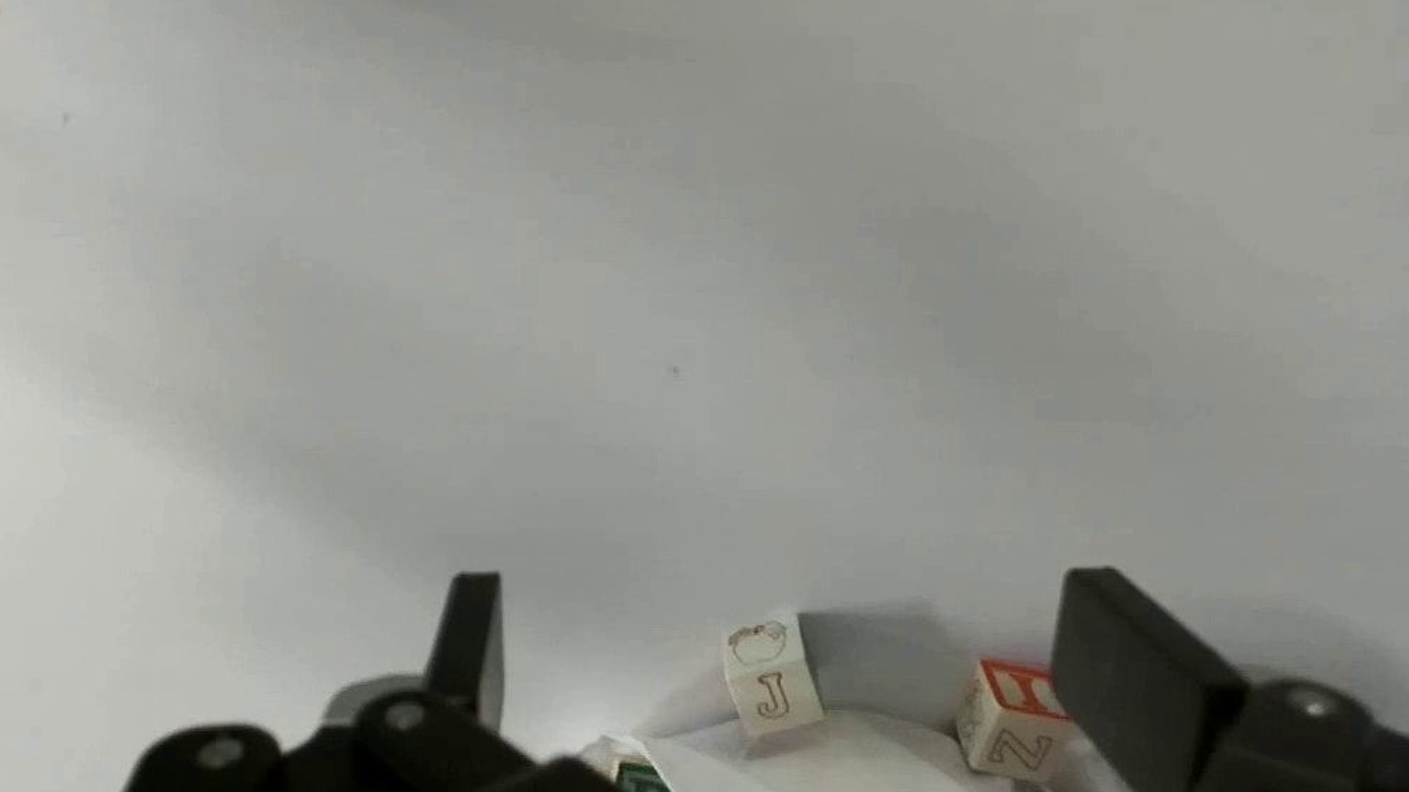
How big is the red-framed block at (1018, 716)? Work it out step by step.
Physical size: about 4.3 cm
Endpoints: (1000, 776), (1034, 667)
Apparent size = sqrt((1034 - 1000)^2 + (776 - 667)^2) = 114 px
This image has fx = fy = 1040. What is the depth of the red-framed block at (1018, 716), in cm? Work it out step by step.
Depth = focal length * physical size / apparent size = 1040 * 4.3 / 114 = 39.2 cm
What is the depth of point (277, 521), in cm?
39.8
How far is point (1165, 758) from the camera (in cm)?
13.1
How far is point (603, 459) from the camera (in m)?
0.373
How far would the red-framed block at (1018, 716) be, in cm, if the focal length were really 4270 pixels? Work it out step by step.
Depth = focal length * physical size / apparent size = 4270 * 4.3 / 114 = 161.1 cm
